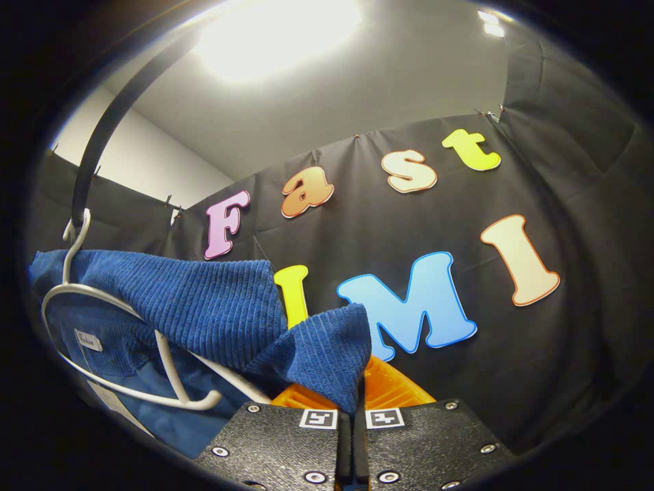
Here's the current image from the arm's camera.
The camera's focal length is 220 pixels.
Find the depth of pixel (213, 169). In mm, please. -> 2243
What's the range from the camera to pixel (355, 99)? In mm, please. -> 1707
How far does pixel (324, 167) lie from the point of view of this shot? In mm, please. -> 817
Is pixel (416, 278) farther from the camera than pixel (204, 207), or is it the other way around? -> pixel (204, 207)
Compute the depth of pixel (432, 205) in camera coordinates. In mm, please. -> 589
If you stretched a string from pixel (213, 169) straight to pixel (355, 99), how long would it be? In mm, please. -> 1825
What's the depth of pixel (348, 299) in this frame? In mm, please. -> 561
